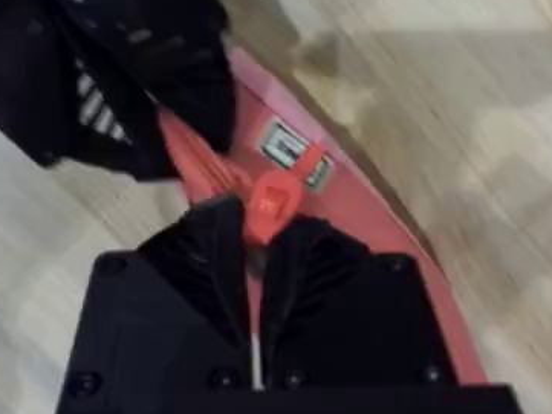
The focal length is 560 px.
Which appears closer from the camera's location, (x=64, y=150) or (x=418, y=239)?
(x=64, y=150)

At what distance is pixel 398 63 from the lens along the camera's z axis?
0.305 metres

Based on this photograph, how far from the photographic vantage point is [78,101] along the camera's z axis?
0.198 metres

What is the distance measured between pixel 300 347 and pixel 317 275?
0.031m

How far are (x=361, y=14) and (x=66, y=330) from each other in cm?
26.8

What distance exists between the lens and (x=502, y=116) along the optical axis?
1.015 feet

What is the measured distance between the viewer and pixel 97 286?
0.501 ft

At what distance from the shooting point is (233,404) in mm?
116

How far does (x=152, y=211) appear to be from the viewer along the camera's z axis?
0.338 m

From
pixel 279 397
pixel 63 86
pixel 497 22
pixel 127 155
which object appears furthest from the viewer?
pixel 497 22

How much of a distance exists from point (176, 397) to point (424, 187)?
0.772ft

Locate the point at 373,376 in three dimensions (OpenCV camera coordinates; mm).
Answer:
(23, 39, 133)

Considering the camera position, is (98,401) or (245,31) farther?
(245,31)

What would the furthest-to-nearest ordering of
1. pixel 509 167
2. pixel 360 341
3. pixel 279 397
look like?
1. pixel 509 167
2. pixel 360 341
3. pixel 279 397

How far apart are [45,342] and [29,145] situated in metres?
0.213

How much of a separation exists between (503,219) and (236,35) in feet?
0.603

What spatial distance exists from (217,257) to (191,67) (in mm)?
72

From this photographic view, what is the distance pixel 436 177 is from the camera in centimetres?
32.1

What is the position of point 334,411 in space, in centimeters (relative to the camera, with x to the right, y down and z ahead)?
(1.1, 4.0, 11.3)

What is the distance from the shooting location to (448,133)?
1.030ft

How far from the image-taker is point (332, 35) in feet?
0.995

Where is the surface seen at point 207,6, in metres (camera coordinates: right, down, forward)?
(-0.023, -0.068, 0.187)
